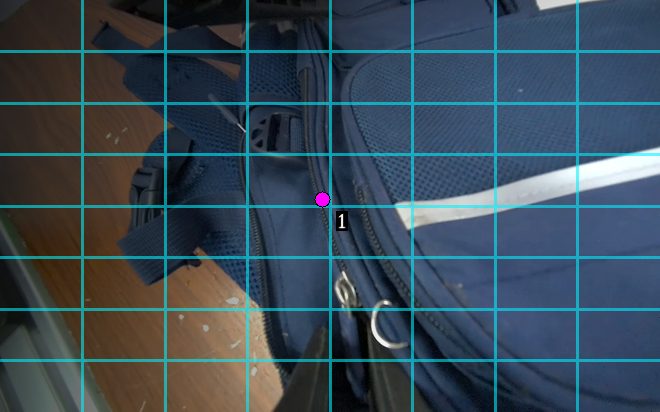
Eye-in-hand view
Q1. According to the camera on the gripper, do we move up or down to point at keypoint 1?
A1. up

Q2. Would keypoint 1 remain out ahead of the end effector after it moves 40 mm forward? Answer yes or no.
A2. no

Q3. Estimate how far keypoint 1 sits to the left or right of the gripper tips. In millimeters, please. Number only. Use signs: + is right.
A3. -5

